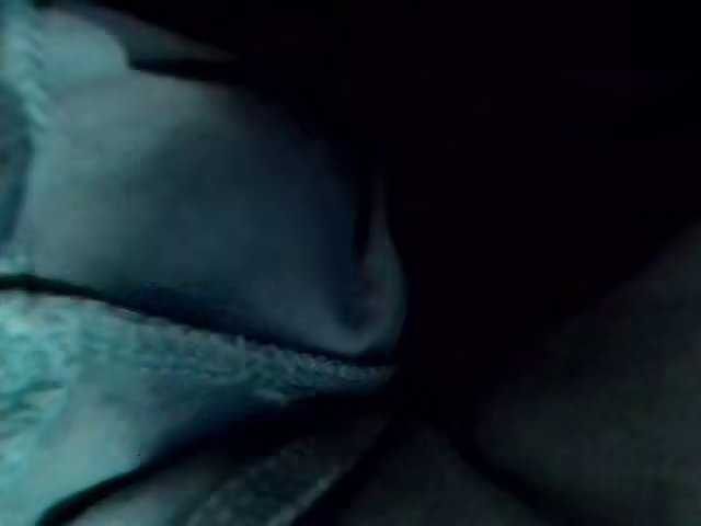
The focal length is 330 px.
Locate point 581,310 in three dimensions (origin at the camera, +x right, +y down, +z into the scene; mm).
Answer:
(30, 5, 45)

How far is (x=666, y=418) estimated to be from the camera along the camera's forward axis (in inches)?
1.43

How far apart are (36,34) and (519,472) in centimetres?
8.5

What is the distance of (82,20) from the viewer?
4.3cm

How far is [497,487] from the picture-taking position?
1.82 inches

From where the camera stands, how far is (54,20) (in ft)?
0.136

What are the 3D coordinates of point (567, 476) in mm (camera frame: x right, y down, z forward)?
(26, 25, 41)

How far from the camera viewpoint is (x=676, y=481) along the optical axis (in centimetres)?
3.8

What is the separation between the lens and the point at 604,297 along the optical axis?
0.144 feet

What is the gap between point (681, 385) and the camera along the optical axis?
0.136 feet

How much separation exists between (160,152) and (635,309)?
6.5cm

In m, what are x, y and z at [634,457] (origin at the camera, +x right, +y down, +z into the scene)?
(0.031, 0.021, 0.037)

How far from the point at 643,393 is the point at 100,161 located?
7.2 centimetres

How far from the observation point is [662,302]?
0.128 ft

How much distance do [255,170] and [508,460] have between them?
55 mm

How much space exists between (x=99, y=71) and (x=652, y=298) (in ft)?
0.251

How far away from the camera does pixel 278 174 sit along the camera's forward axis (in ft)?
0.170
